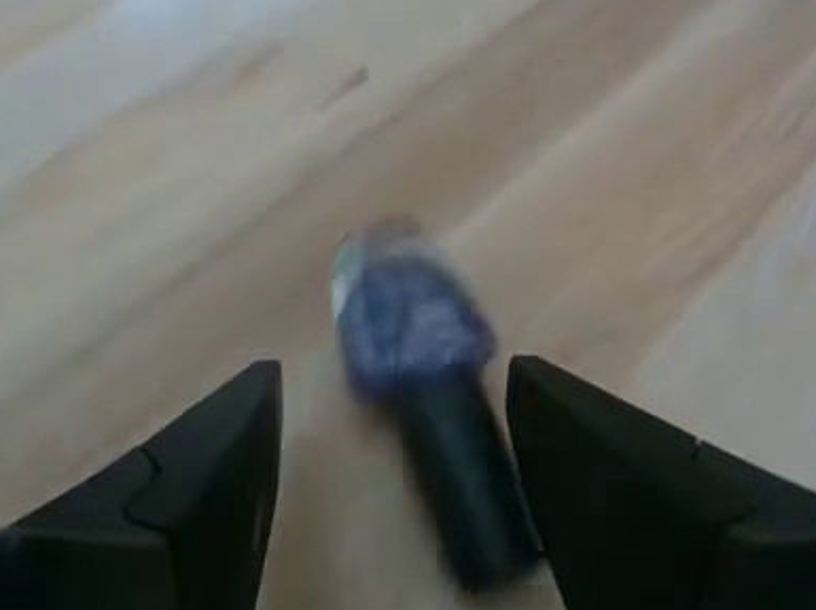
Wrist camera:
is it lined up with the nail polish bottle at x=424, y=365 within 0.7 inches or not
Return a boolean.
true
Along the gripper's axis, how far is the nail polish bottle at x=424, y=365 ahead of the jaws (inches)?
about 0.5 inches
